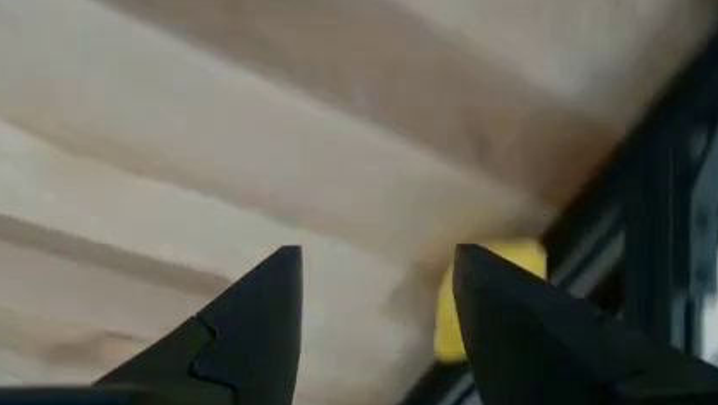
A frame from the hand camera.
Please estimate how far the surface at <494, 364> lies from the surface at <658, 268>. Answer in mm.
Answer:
Approximately 157 millimeters.
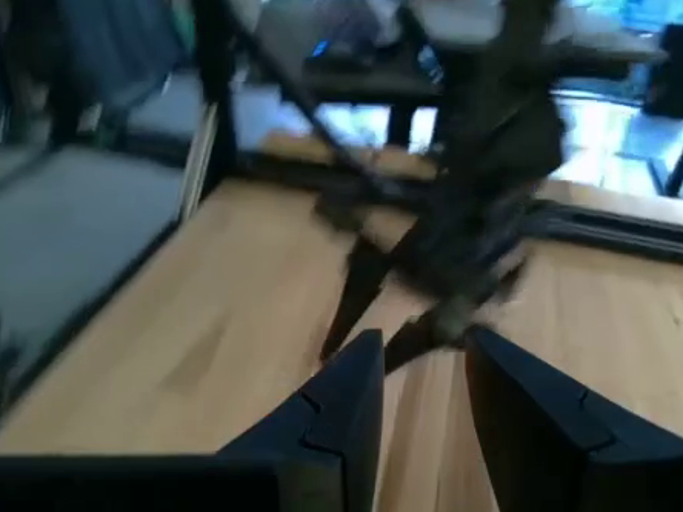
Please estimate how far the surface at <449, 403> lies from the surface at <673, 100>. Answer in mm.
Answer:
Approximately 3419 millimeters.
